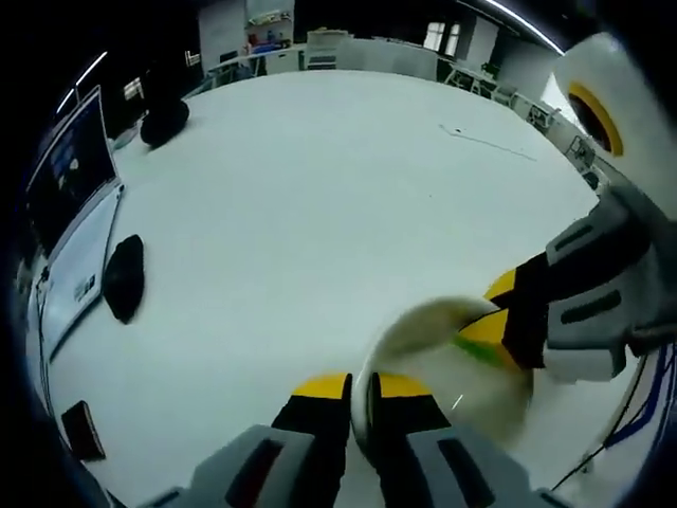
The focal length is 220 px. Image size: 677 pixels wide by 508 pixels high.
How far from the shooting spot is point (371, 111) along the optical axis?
14.12 inches

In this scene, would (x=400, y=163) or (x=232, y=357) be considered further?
(x=400, y=163)

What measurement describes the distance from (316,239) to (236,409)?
156mm

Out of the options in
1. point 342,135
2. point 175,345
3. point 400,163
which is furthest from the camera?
point 342,135

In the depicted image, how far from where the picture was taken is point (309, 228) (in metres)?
0.202

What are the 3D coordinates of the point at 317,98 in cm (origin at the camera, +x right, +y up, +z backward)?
(-8.7, 38.8, -38.7)

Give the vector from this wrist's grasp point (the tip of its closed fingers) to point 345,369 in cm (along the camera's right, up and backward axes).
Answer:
(-0.5, -1.8, -2.2)

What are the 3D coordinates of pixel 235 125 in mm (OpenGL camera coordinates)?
(-233, 281, -314)

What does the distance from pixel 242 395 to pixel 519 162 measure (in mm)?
593

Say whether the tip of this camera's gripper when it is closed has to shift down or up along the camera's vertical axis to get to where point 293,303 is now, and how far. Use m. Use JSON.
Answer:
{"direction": "up", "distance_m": 0.026}

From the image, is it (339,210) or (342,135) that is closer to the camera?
(339,210)

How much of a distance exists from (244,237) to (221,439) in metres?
0.178

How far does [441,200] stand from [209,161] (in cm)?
33.2

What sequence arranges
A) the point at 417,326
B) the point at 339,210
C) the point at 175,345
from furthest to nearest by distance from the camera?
1. the point at 339,210
2. the point at 175,345
3. the point at 417,326

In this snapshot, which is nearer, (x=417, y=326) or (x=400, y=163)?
(x=417, y=326)

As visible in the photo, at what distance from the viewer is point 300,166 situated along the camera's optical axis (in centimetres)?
24.8

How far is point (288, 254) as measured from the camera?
187mm

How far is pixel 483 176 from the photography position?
11.18 inches

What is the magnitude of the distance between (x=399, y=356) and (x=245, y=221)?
0.187 metres

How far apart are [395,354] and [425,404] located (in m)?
0.041

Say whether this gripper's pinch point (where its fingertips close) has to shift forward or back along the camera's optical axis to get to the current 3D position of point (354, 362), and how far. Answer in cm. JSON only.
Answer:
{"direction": "forward", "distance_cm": 2.5}

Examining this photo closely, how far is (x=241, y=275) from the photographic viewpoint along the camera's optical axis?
0.173m

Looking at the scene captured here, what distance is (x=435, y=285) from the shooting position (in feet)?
0.606

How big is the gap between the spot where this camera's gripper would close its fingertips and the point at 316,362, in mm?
36

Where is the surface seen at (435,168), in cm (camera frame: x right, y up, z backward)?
(10.9, 14.2, -27.2)

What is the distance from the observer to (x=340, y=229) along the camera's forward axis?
0.671ft

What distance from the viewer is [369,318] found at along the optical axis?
16.6 cm
